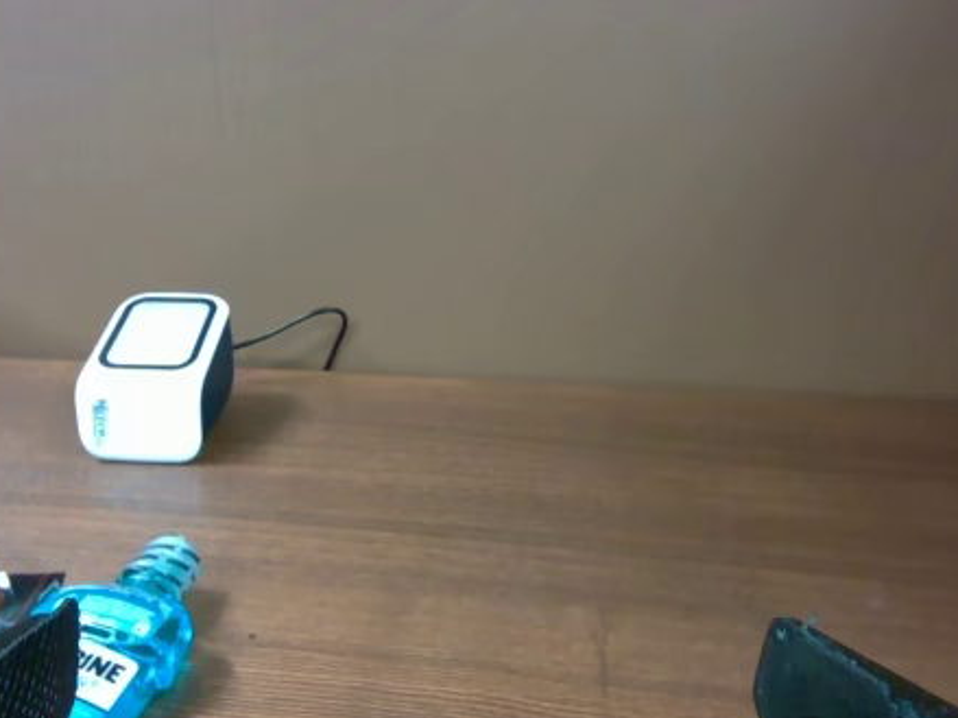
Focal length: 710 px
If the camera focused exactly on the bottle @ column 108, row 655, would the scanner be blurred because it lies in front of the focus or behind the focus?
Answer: behind the focus
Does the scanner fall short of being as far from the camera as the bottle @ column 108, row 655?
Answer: no
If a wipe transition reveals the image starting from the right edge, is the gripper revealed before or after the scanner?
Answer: before
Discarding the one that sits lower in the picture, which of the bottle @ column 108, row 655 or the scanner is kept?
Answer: the scanner
